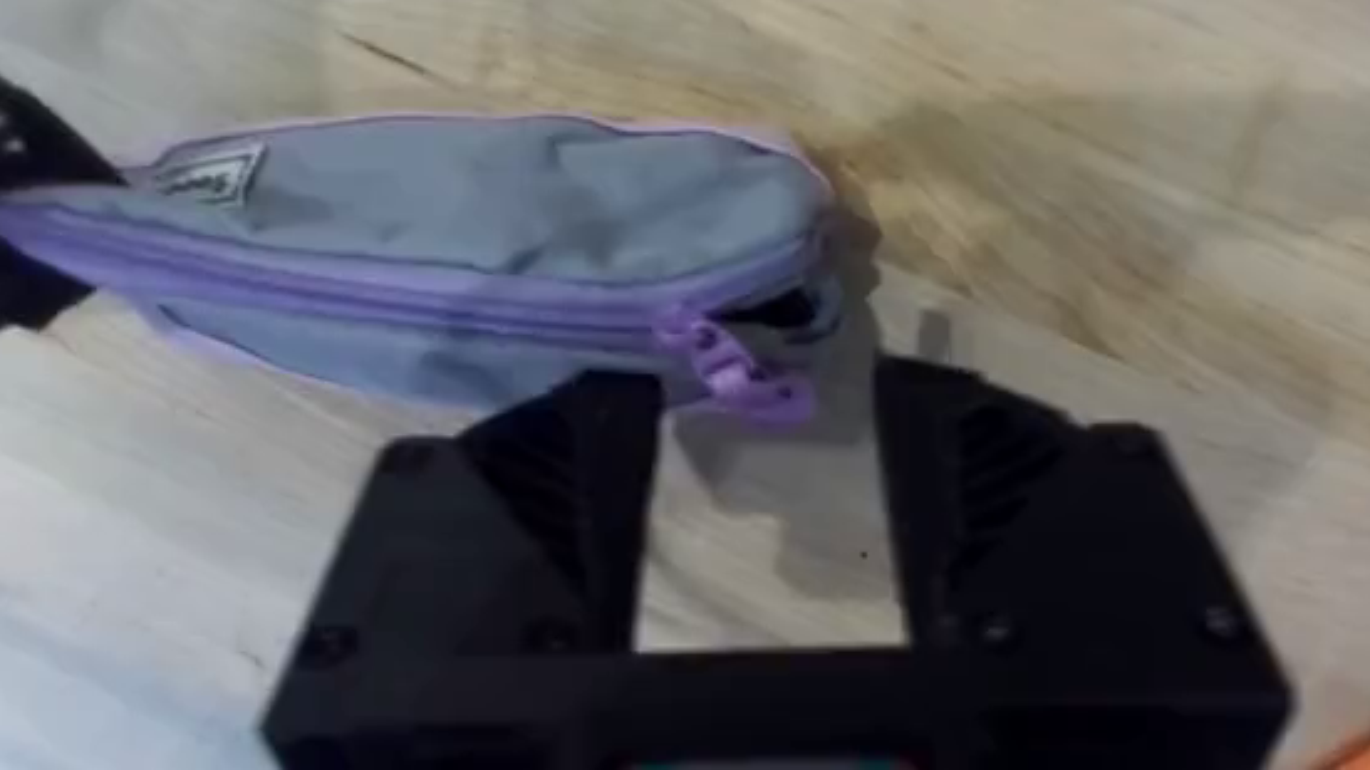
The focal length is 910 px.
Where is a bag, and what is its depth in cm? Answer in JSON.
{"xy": [439, 258], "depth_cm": 18.5}
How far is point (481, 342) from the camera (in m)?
0.187
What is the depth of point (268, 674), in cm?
31.2
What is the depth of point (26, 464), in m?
0.317
